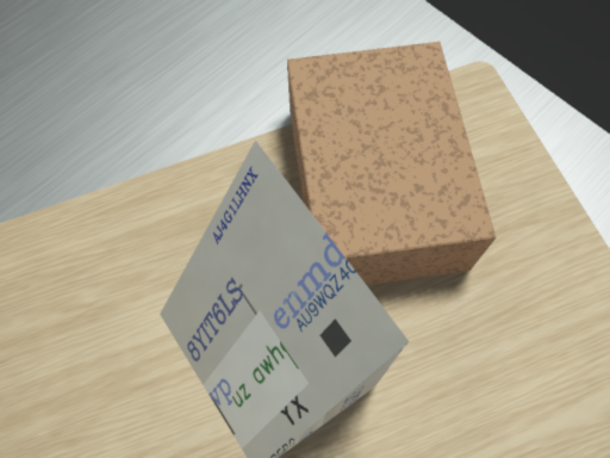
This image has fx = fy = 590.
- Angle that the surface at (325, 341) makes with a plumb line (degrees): 33
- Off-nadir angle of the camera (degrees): 23
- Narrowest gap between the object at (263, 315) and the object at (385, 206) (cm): 0.5
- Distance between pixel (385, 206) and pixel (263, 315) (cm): 8.6
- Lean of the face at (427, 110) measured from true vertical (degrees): 90
